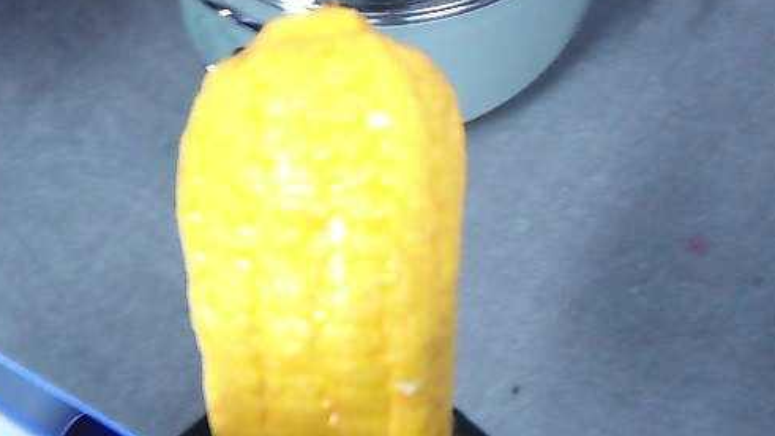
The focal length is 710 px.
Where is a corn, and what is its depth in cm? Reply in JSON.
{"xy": [324, 335], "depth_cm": 9.3}
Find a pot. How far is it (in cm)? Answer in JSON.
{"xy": [458, 18], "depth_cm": 30.8}
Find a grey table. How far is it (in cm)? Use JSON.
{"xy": [647, 318], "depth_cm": 40.2}
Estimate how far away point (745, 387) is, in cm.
39.1
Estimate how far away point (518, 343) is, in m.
0.404
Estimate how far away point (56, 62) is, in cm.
45.9
